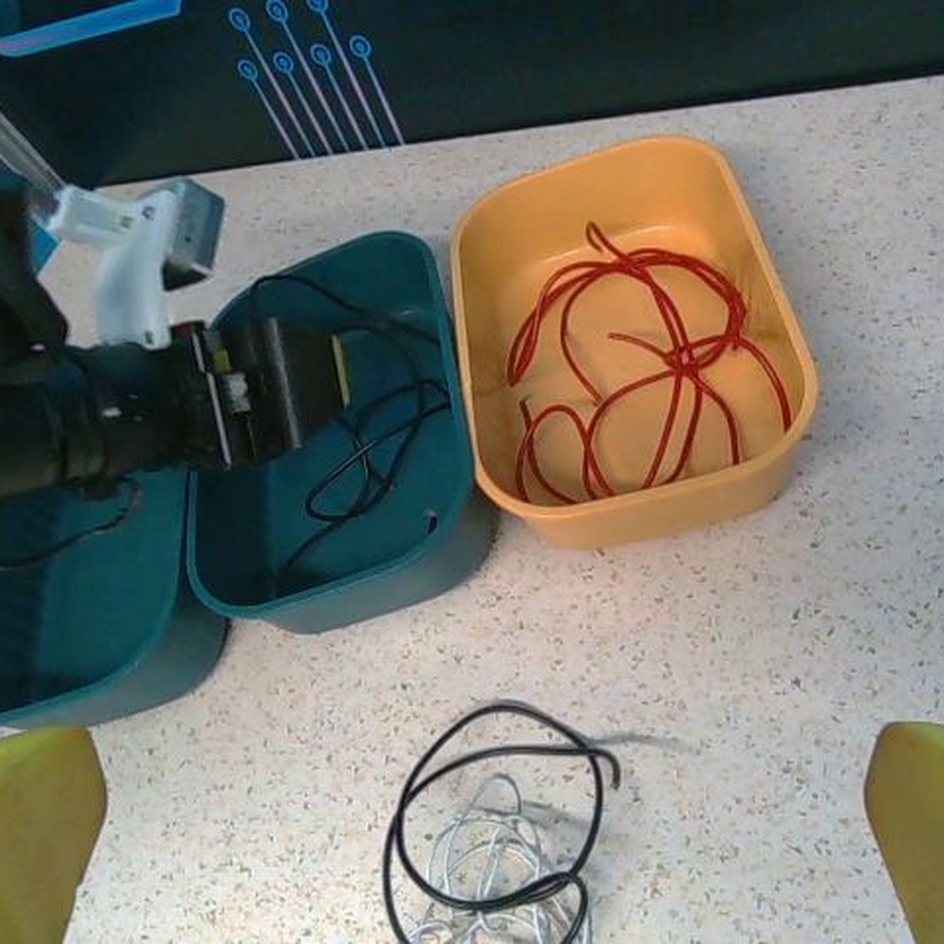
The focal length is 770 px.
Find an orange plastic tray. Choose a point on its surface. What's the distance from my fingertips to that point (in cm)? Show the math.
Where the fingertips would meet: at (482, 766), depth ≈ 9.3 cm
Orange plastic tray: at (653, 191), depth ≈ 47.6 cm
Forward = object depth − fingertip depth = 47.6 − 9.3 = 38.3 cm
Right of the fingertips ≈ 11.2 cm
Down from the fingertips ≈ -21.4 cm
Distance = √(forward² + right² + down²) = √(38.3² + 11.2² + (-21.4)²) = 45.3 cm
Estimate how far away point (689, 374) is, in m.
0.43
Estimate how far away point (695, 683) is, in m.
0.35
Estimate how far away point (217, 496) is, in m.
0.44
